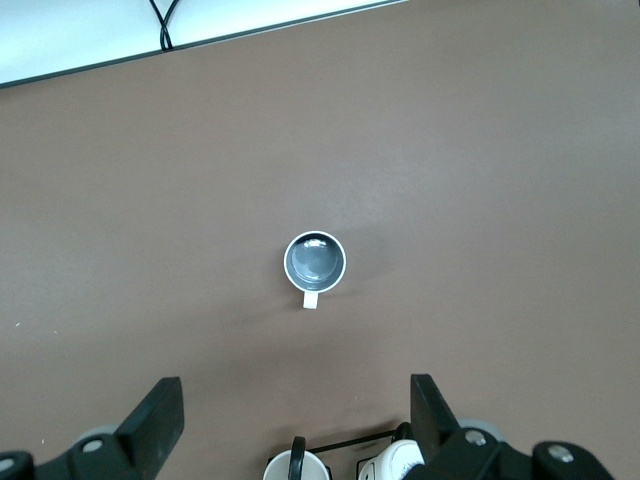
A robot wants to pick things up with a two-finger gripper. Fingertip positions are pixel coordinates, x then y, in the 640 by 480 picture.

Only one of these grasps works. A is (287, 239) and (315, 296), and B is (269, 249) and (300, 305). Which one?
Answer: A

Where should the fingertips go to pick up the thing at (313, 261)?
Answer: [[314, 295], [339, 237]]

